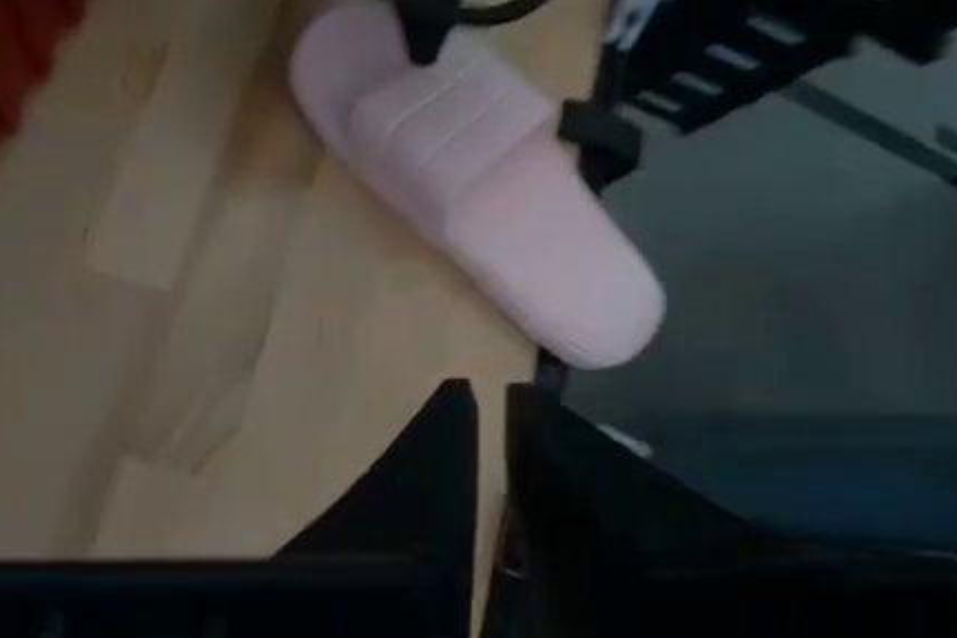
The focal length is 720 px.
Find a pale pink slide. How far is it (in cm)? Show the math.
Pixel: (441, 131)
Endpoints: (320, 15), (656, 327)
Apparent span = √((656 - 320)² + (327 - 15)²) = 459 px
Real span ≈ 26.7 cm
Distance from the camera = focal length × real span / apparent span = 720 × 26.7 / 459 = 41.9 cm
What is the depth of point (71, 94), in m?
0.358
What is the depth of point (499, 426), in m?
0.404
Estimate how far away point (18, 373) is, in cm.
32.7
